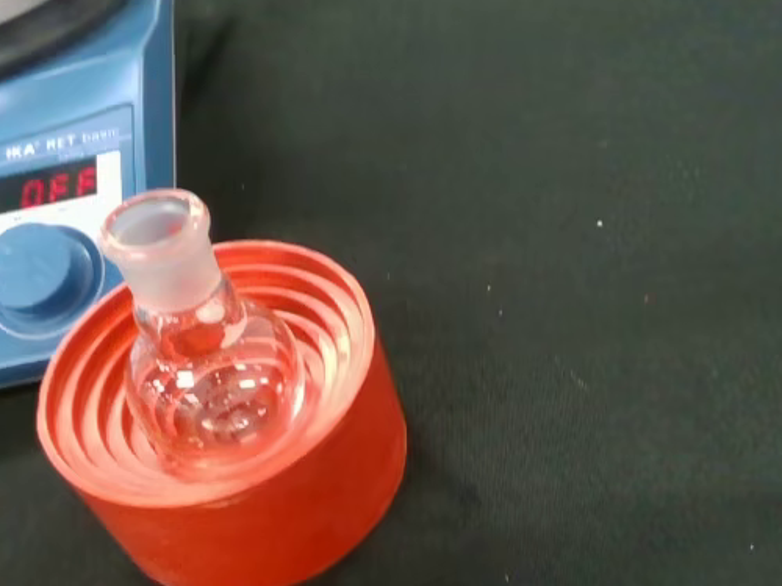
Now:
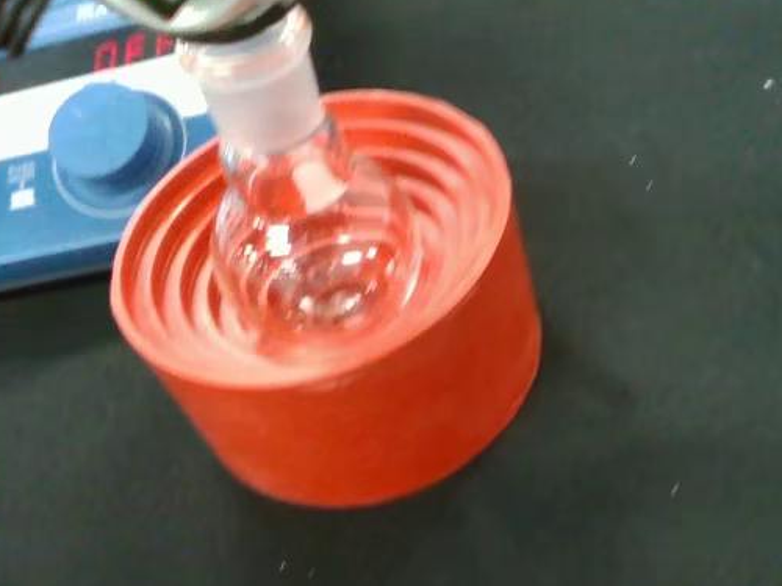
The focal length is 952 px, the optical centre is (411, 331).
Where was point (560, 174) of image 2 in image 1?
[428, 299]
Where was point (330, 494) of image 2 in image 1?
out of view
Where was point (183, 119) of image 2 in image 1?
[102, 254]
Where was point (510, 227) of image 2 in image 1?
[376, 360]
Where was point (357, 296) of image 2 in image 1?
[251, 415]
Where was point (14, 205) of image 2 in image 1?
out of view
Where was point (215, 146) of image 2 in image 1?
[126, 289]
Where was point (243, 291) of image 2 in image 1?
[152, 417]
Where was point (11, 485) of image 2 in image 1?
out of view
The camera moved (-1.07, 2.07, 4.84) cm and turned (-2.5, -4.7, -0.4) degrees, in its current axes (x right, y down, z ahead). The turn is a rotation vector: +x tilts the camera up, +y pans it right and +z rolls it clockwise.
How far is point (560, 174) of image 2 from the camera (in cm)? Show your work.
In image 1: (428, 299)
Lens distortion: small
Without the rotation = (428, 299) rotated by (2.5, 4.7, 0.4) degrees = (507, 257)
Shift in y = 257 − 174 = 83 px
Pixels from centre = 257 − 331 = -74 px
Depth = (focal length × move down − pixels from centre × move ahead) / shift = (952 × 2.07 − (-74) × 4.84) / 83 = (1970.64 − (-358.16)) / 83 = 2328.8 / 83 = 28.1 cm
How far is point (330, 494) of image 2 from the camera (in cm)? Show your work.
In image 1: out of view, so can't triangulate
Depth by eye ≈ 22.0 cm
